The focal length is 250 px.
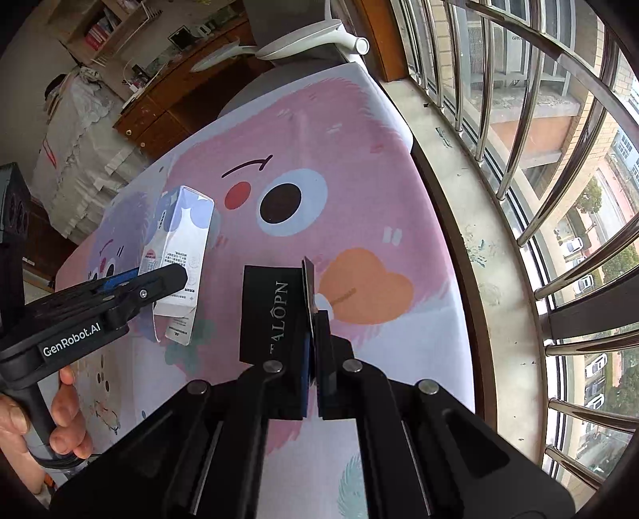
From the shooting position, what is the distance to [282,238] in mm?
215

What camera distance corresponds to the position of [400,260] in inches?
6.49

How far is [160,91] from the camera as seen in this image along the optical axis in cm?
103.4

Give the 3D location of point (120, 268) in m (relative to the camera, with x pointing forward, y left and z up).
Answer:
(0.365, 0.361, -0.034)

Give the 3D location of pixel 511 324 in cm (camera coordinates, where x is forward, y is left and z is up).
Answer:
(41.0, -45.7, -16.9)

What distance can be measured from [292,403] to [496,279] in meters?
0.582

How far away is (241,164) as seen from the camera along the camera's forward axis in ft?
0.958

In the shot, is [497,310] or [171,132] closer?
[497,310]

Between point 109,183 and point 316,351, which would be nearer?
point 316,351

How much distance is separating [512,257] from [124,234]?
876mm

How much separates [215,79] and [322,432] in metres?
1.537

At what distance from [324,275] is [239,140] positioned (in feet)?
0.826

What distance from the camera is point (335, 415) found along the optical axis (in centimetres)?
6.6

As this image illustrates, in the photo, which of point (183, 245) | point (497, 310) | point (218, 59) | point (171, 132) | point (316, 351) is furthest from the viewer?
point (171, 132)

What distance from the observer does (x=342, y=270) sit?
0.591 feet

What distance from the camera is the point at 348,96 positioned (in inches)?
10.58

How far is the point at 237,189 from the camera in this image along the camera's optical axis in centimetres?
27.3

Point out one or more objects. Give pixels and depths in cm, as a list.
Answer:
- chair (312, 44): 47.0 cm
- black box (272, 315): 13.6 cm
- tablecloth (360, 192): 20.2 cm
- pale blue carton (180, 252): 18.7 cm
